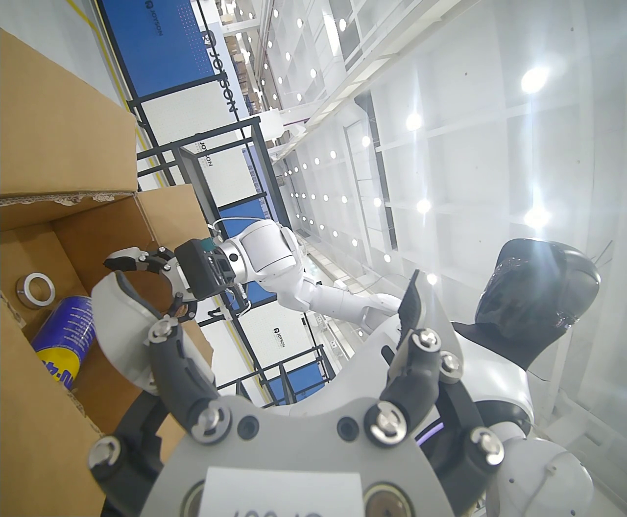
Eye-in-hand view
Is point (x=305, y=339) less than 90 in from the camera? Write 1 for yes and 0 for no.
0
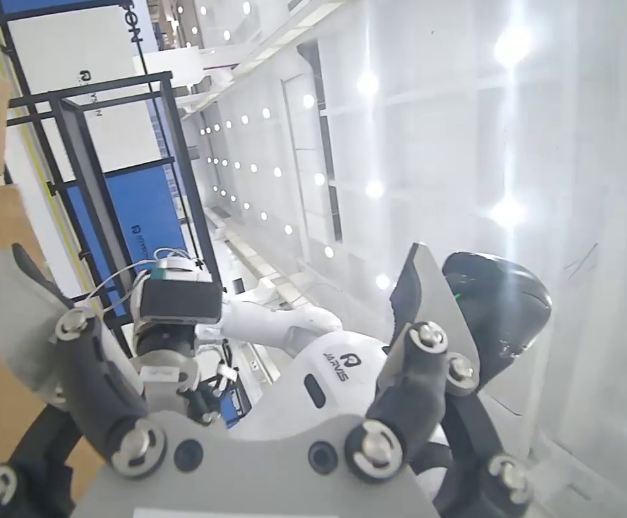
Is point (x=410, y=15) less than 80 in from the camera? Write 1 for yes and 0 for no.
0
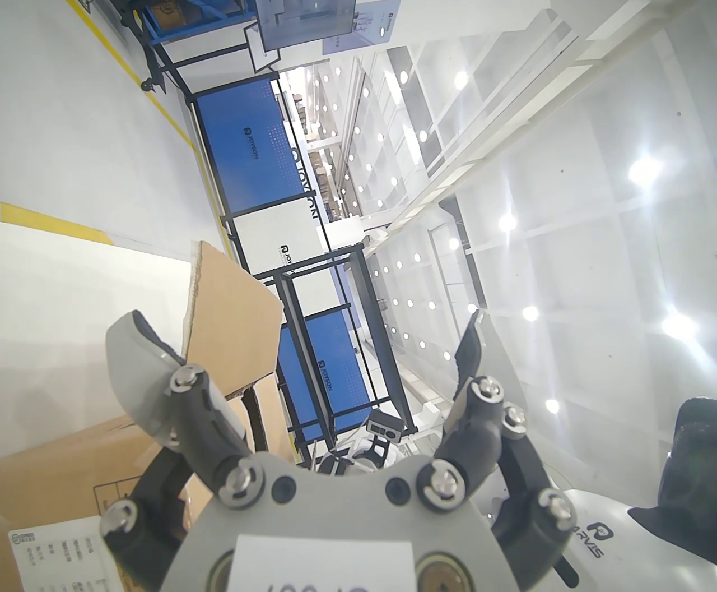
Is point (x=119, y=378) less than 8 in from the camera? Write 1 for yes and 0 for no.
1
